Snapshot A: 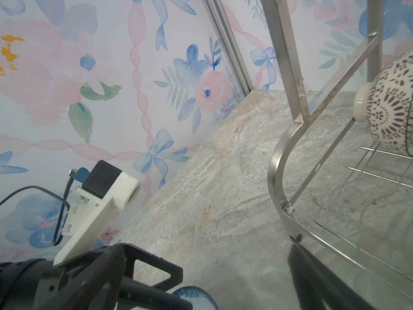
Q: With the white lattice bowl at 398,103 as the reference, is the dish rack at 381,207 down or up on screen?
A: down
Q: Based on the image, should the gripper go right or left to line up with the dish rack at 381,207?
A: right
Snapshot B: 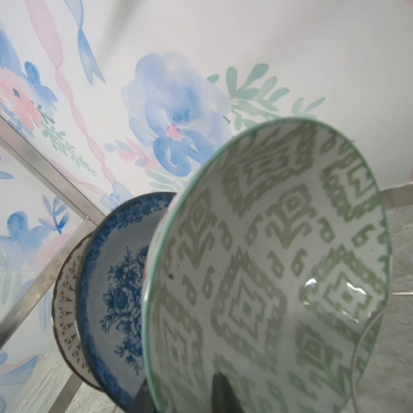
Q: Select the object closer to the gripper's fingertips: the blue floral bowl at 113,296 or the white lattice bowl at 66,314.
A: the blue floral bowl
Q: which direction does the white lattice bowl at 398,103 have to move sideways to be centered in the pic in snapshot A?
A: left
